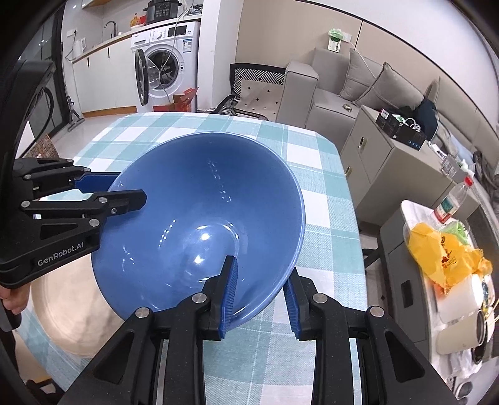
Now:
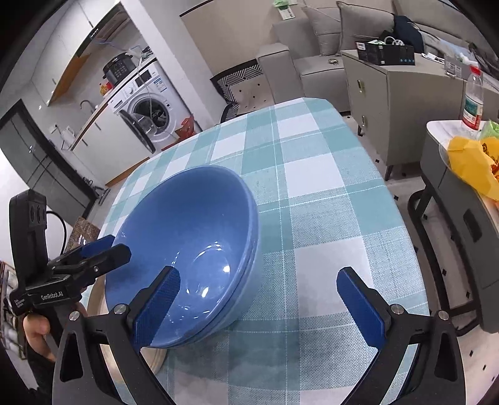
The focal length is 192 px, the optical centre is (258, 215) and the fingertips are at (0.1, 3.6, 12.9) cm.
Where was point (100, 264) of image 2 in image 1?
[120, 207]
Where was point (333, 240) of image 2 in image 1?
[311, 267]
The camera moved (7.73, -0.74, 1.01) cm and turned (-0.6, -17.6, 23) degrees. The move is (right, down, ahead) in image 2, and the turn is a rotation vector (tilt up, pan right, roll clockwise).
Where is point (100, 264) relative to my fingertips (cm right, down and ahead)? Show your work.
Same point in image 1: (120, 207)
Lens distortion: too large to triangulate
Depth by eye: about 11.6 cm
Right of the camera: about -13.3 cm
Down from the camera: about 4.1 cm
Offset = (right, down, depth) - fingertips = (-13.3, 4.1, 11.6) - (0.1, 3.6, 12.9) = (-13.4, 0.5, -1.3) cm
Between the fingers? no
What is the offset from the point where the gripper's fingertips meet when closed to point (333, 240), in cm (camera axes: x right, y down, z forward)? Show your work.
Same point in image 1: (311, 267)
Lens distortion: small
Corrected for the turn = (311, 267) rotated by (0.6, 17.6, -23) degrees = (401, 231)
Parallax in x = 401 - 333 = 68 px
Pixels from centre = 401 - 258 = 143 px
Depth = (focal length * move right - pixels from centre * move ahead) / parallax = (192 * 7.73 - 143 * 1.01) / 68 = (1484.16 - 144.43) / 68 = 1339.73 / 68 = 19.7 cm
Right of the camera: about 8.1 cm
Down from the camera: about 2.7 cm
Offset = (right, down, depth) - fingertips = (8.1, 2.7, 19.7) - (0.1, 3.6, 12.9) = (8.0, -0.9, 6.8) cm
Between the fingers? no
